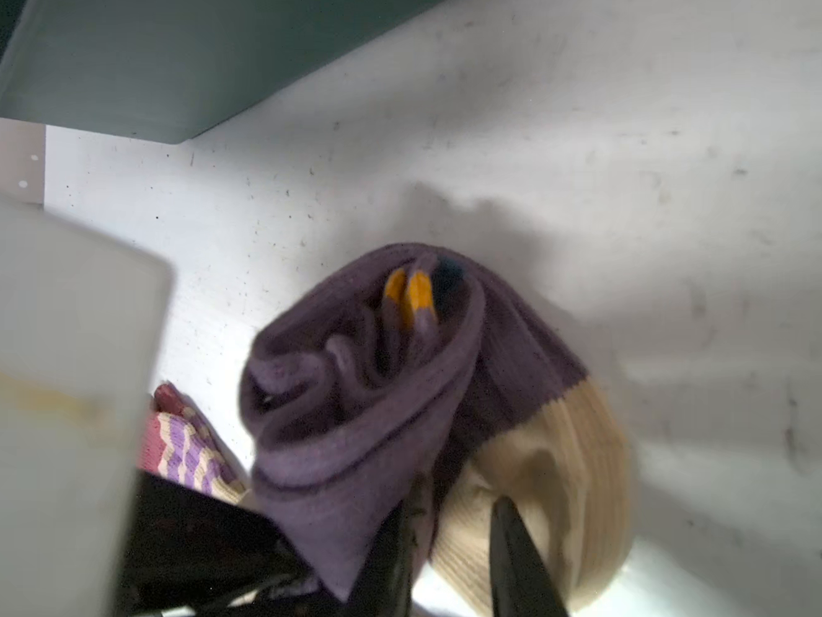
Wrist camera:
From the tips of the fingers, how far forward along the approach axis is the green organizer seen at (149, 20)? 8.0 cm
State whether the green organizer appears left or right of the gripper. left
